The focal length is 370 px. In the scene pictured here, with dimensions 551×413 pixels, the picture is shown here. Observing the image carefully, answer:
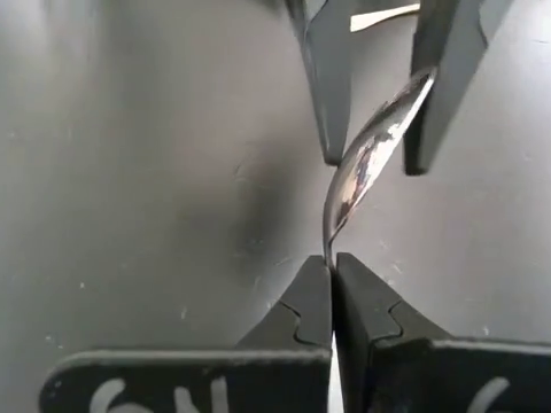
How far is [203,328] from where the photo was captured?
0.201m

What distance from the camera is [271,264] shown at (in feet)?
0.724

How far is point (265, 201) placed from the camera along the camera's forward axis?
0.236 m

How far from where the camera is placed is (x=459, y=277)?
0.770 ft

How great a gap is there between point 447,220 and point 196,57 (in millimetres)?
213

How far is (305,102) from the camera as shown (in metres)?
0.272

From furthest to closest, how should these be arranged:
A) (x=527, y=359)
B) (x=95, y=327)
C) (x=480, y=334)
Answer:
1. (x=480, y=334)
2. (x=95, y=327)
3. (x=527, y=359)

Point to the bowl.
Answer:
(328, 236)

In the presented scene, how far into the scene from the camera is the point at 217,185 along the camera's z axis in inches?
9.30

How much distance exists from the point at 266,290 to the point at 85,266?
0.100 m

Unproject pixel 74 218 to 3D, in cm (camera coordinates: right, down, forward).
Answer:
(-11.5, 0.7, 21.6)

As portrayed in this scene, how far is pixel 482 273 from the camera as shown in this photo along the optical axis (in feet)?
0.782

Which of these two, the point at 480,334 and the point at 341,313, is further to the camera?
the point at 480,334

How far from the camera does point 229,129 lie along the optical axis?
0.834 feet

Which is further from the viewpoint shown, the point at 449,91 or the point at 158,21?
the point at 158,21

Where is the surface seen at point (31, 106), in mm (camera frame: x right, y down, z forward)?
(-155, -64, 242)

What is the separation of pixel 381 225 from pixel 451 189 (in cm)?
6.4

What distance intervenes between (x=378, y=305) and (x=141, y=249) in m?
0.170
